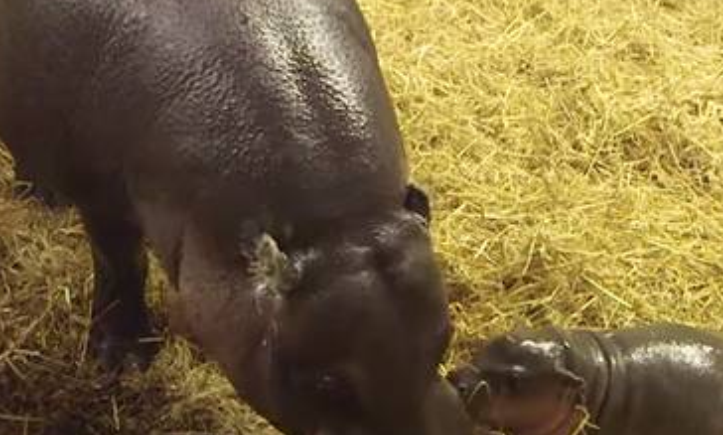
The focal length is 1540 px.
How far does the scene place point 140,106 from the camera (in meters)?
2.52

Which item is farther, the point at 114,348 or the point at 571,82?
the point at 571,82

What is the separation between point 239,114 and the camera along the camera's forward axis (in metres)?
2.36

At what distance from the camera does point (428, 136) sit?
13.9 ft

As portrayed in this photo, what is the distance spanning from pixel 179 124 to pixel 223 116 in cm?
9

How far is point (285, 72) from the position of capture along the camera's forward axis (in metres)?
2.40

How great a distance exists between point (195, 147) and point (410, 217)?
354mm

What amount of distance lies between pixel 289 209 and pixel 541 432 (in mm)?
802

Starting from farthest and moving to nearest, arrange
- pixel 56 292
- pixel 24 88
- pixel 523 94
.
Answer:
pixel 523 94, pixel 56 292, pixel 24 88

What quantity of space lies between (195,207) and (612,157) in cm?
201

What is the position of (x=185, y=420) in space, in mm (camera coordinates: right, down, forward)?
(-337, 388, 2948)

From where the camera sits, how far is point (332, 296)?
7.25ft

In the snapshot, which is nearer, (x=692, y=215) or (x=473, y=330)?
(x=473, y=330)

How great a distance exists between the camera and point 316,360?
7.38 feet

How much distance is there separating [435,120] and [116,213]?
1.68 meters

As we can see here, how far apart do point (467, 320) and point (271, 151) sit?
43.8 inches

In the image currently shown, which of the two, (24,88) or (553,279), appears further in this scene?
(553,279)

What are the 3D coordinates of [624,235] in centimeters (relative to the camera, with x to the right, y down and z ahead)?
(63, 4, 370)

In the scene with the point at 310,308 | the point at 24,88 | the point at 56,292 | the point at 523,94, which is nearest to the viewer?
the point at 310,308

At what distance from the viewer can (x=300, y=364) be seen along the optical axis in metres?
2.26

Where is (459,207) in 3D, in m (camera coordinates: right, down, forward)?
(0.24, -0.02, 3.82)

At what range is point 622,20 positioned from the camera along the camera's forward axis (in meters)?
5.13

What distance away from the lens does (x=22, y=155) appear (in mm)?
2909
